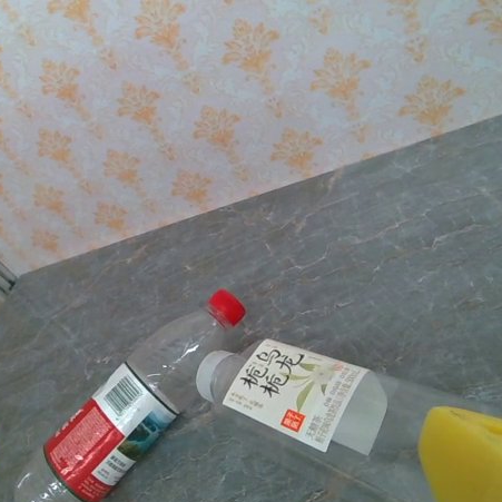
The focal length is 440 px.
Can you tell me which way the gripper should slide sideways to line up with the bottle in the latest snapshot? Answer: left
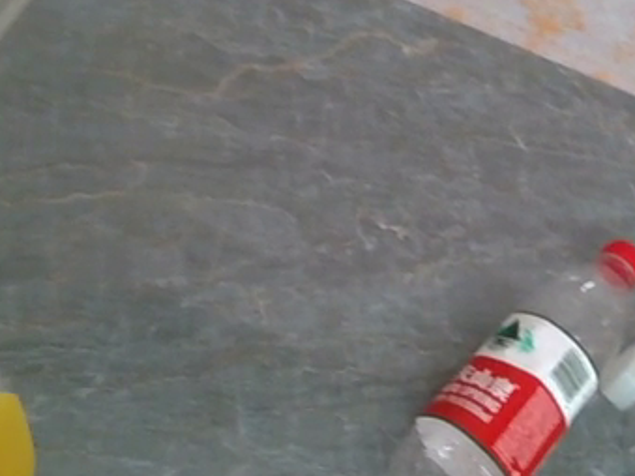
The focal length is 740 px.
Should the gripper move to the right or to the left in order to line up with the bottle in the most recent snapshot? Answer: right
